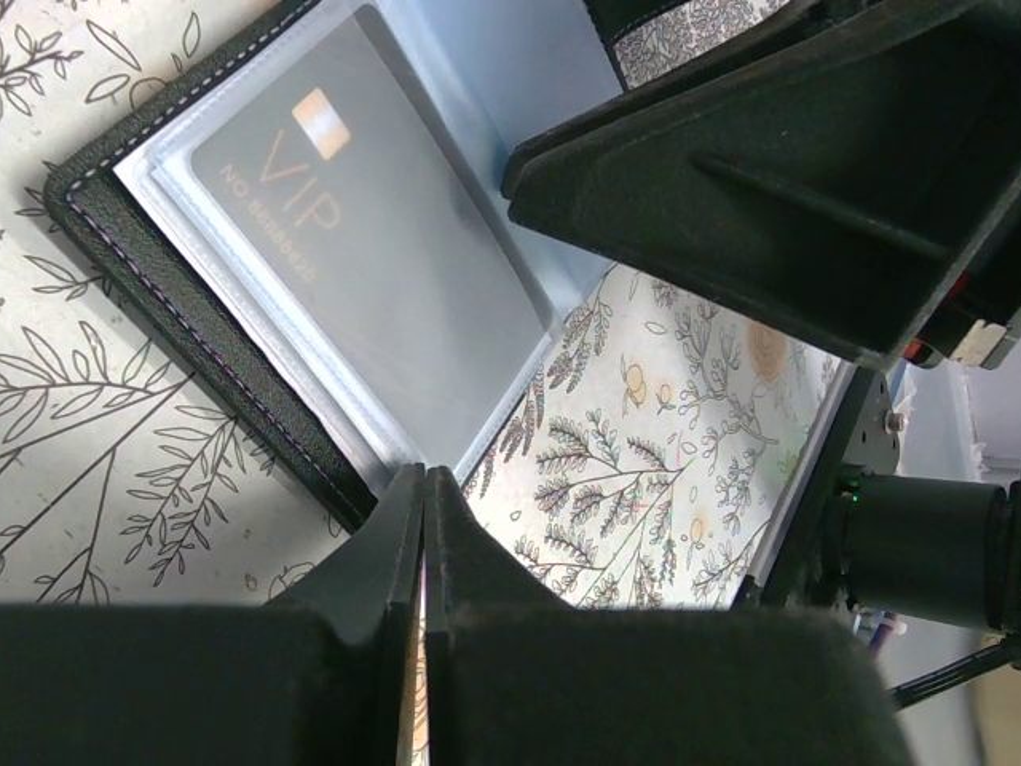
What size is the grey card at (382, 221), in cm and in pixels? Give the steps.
Real size ≈ 8.5 cm
Edge pixels: (276, 80), (509, 391)
Size in the image = √((509 - 276)² + (391 - 80)²) = 389 px
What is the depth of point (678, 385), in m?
0.242
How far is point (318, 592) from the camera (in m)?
0.081
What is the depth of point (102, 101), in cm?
11.2
